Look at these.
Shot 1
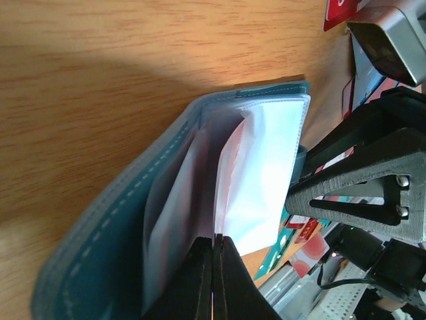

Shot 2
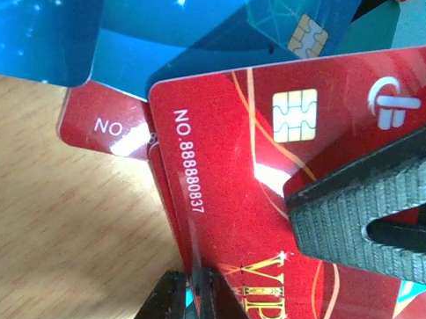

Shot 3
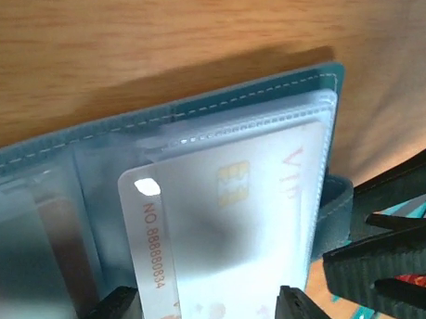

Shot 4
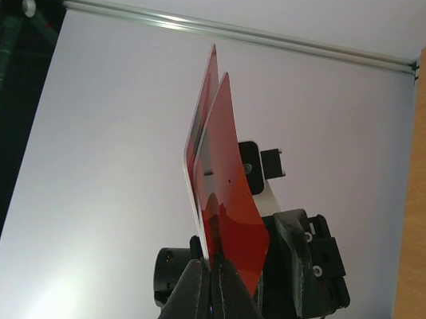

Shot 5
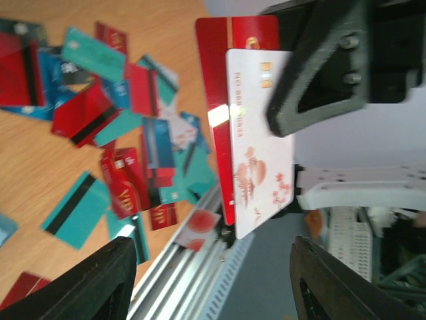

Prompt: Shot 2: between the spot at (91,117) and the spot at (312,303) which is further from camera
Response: spot at (312,303)

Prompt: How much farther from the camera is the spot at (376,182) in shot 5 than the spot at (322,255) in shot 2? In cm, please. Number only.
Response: 30.5

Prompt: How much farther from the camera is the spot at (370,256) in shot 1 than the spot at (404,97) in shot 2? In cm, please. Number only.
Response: 35.6

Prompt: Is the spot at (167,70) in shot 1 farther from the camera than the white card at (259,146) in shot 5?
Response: no

